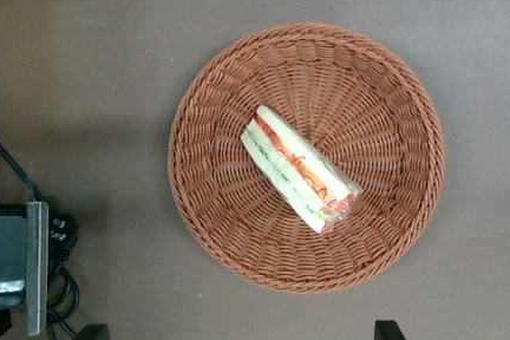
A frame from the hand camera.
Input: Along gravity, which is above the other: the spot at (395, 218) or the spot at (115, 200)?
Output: The spot at (395, 218)
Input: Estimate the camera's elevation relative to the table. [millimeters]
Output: 532 millimetres
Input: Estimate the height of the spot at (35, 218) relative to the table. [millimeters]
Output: 81 millimetres
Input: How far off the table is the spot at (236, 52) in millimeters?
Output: 56 millimetres
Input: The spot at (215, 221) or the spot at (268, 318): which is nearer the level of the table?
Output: The spot at (268, 318)
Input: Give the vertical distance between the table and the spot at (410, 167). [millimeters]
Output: 26 millimetres
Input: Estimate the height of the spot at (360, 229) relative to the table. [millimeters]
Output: 16 millimetres
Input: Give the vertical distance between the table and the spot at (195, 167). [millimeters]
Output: 33 millimetres
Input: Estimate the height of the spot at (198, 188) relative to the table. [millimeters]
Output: 34 millimetres
